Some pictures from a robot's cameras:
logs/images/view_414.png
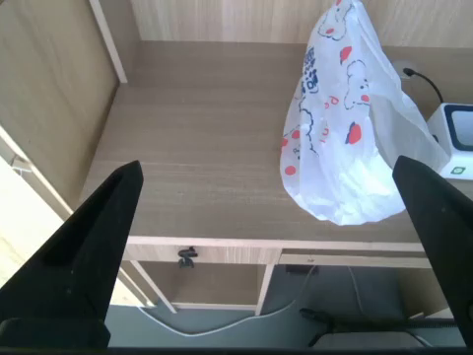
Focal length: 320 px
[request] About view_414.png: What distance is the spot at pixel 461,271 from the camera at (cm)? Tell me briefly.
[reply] The depth is 8.8 cm.
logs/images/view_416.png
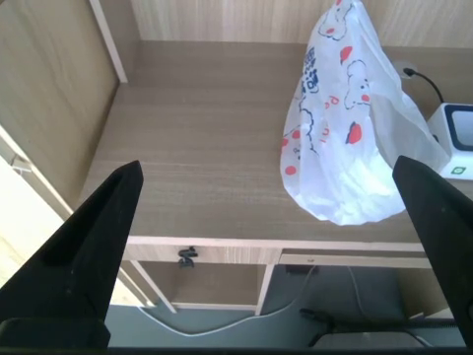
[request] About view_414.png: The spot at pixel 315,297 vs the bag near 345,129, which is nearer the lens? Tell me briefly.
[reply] Closer: the bag near 345,129
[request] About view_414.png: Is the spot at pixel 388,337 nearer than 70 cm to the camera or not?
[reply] No.
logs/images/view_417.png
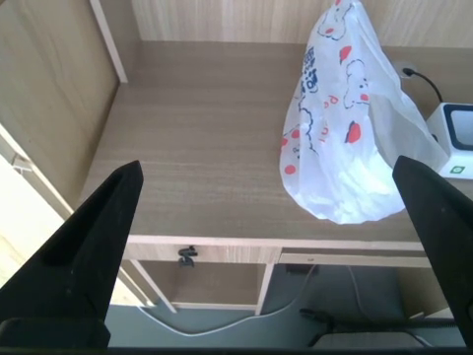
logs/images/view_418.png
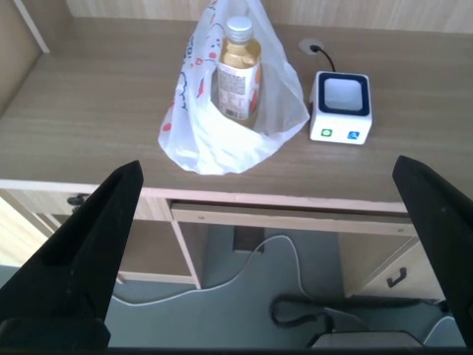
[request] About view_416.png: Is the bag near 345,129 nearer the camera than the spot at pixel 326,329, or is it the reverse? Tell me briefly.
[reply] The bag near 345,129 is closer to the camera.
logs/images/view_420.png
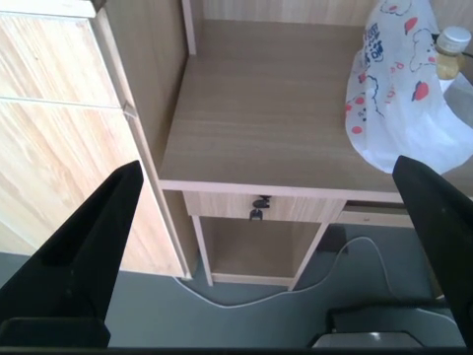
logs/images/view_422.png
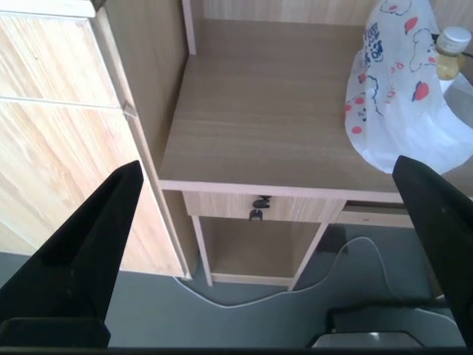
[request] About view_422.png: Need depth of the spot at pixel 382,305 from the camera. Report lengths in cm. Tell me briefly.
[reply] It's about 110.3 cm away.
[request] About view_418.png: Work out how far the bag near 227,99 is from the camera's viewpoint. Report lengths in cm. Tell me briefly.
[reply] Approximately 55.2 cm.
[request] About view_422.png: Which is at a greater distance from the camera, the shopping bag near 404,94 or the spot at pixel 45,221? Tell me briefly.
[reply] The spot at pixel 45,221 lies farther out.
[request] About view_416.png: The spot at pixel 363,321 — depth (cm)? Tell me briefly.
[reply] Estimated at 106.6 cm.
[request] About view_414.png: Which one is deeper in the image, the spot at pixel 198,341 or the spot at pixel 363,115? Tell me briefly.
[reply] My answer is the spot at pixel 198,341.
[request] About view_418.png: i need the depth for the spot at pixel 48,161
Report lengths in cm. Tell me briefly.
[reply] I'd say 54.4 cm.
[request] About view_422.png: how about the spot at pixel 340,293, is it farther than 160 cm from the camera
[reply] No.
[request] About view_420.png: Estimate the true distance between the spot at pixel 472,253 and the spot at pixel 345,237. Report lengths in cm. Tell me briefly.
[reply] It's about 122.7 cm.
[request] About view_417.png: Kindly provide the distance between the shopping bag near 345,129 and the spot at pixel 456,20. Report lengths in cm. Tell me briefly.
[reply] Estimated: 48.5 cm.
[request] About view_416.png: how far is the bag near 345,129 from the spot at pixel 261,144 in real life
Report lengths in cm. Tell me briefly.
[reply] Roughly 17.0 cm in a straight line.
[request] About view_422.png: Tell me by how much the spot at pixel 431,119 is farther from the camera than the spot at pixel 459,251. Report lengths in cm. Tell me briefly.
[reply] My estimate is 36.9 cm.
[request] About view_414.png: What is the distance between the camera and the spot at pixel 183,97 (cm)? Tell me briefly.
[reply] Estimated at 63.3 cm.
